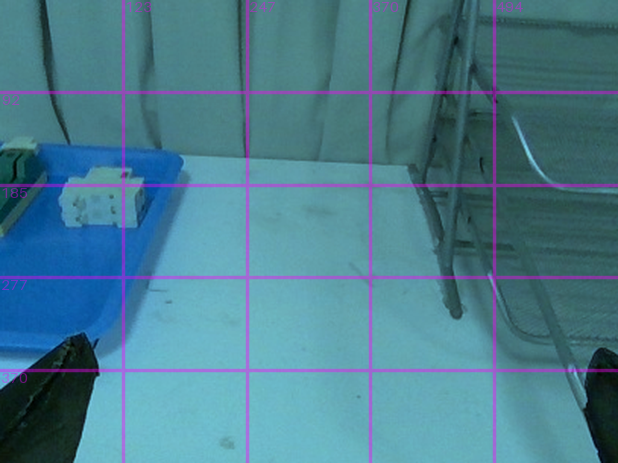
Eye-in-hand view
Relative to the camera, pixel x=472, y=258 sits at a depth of 595 mm.
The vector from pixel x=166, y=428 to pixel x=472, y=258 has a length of 334 mm.
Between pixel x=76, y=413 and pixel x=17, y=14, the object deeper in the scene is pixel x=17, y=14.
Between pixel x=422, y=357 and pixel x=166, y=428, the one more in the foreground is pixel x=166, y=428.
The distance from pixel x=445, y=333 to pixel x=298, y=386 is 136 mm.
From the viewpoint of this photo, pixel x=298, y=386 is 447 mm away.
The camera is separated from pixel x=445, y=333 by 505 mm.
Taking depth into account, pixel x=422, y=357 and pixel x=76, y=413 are 413 mm apart.
